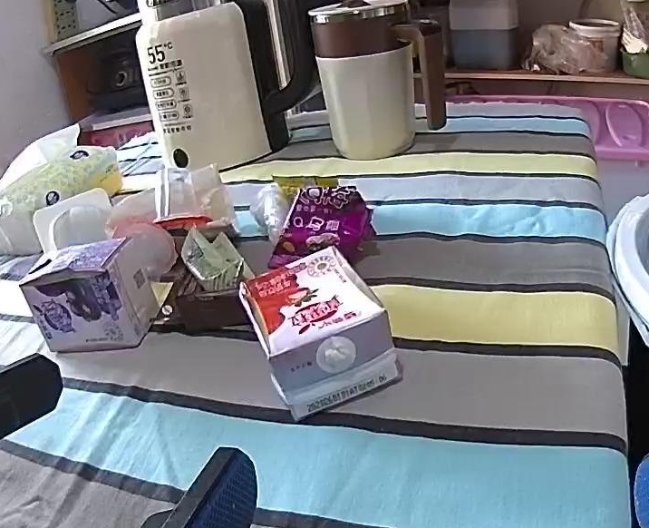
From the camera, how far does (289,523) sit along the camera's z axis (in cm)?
18.2

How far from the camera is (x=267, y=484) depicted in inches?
7.92

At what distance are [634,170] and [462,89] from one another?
56.0 centimetres

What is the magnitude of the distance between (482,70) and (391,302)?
116.0 cm

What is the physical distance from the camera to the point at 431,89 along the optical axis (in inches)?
17.09

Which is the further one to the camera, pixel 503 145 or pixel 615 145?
pixel 615 145

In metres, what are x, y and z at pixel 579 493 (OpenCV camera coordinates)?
(0.086, 0.079, 0.166)

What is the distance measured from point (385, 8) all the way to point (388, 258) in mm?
228

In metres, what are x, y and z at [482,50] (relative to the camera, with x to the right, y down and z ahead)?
(0.363, -0.528, 1.252)

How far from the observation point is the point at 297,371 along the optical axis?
0.216 meters

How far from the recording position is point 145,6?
0.495 meters

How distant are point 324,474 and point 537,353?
109mm

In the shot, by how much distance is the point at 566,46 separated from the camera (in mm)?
1137

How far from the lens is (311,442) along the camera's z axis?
0.216 meters

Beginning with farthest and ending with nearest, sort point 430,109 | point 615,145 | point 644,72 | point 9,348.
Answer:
point 644,72, point 615,145, point 430,109, point 9,348

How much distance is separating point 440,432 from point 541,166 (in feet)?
0.924

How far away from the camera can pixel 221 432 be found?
0.231 metres

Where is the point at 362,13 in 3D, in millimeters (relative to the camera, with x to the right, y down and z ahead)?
(23, -206, 426)

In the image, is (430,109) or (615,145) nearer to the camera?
(430,109)

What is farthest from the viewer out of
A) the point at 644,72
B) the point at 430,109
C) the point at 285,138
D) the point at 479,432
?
the point at 644,72

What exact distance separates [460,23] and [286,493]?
1.286 metres

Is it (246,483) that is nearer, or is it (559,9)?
(246,483)

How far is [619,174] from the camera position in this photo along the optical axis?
3.008 ft
